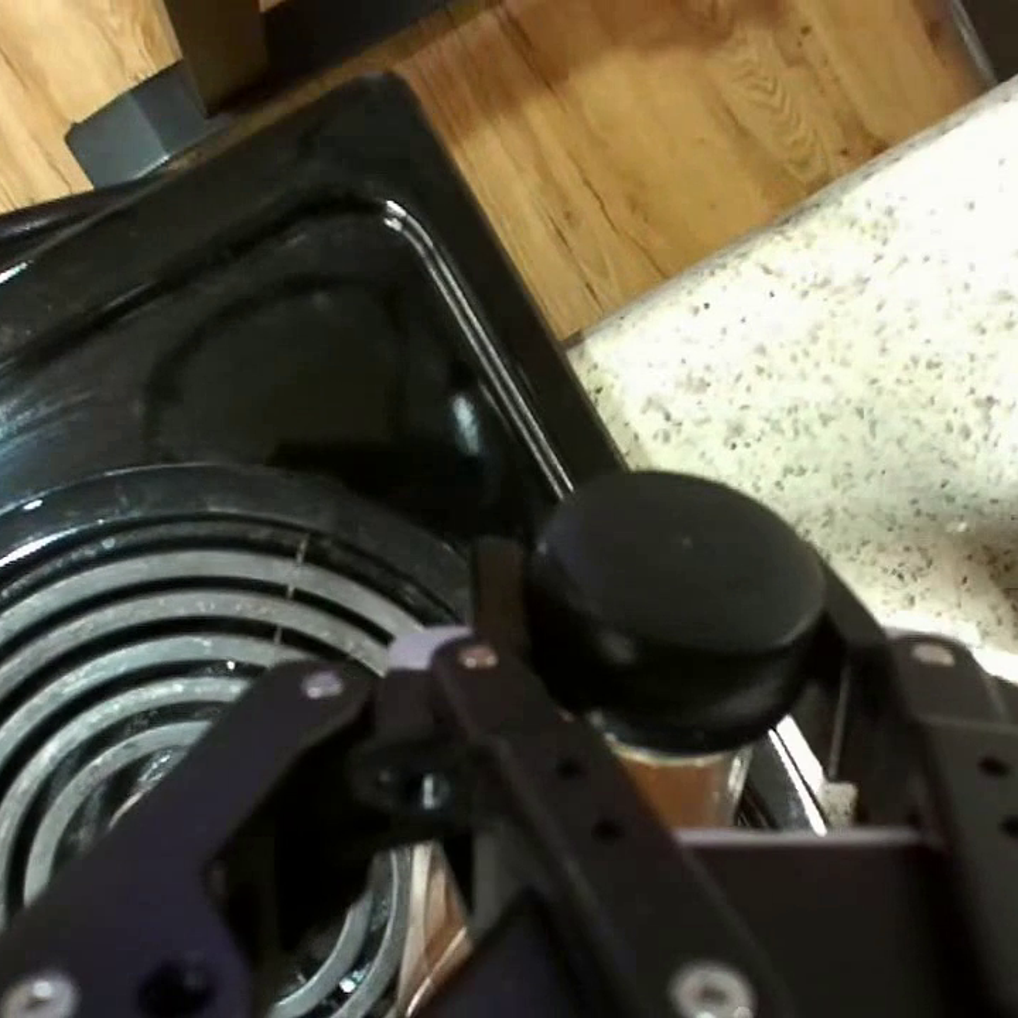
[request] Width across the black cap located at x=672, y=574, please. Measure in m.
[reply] 0.041 metres.
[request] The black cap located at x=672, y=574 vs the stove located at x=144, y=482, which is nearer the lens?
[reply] The black cap.
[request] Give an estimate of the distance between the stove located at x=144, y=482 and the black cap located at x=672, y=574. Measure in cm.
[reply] 18.8 centimetres.
